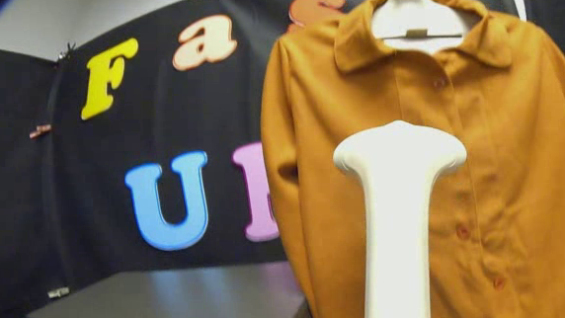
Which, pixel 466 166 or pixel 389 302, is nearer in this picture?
pixel 389 302

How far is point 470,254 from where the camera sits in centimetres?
30.5

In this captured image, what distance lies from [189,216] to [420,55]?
0.879 m

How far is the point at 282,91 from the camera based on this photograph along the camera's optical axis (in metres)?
0.435

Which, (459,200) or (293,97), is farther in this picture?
(293,97)

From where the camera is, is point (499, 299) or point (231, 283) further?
point (231, 283)

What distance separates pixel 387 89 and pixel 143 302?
19.50 inches

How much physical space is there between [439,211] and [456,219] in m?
0.024

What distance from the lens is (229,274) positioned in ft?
1.734

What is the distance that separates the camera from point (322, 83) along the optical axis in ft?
1.340

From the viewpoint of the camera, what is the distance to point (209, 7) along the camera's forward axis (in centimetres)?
110.5

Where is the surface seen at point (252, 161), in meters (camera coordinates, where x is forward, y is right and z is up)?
(0.996, -0.093, -0.006)

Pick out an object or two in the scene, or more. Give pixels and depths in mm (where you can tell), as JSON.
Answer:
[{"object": "garment steamer", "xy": [398, 266], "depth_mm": 117}, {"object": "orange button-up shirt", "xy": [513, 187], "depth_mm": 303}, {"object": "hanger", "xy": [415, 14]}]

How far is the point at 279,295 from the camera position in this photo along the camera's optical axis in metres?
0.382

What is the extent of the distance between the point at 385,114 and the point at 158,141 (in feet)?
2.895

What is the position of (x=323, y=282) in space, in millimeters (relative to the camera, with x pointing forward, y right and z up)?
(345, 41, -162)

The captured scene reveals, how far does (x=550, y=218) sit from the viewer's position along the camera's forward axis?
0.278m

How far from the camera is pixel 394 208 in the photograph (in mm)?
133
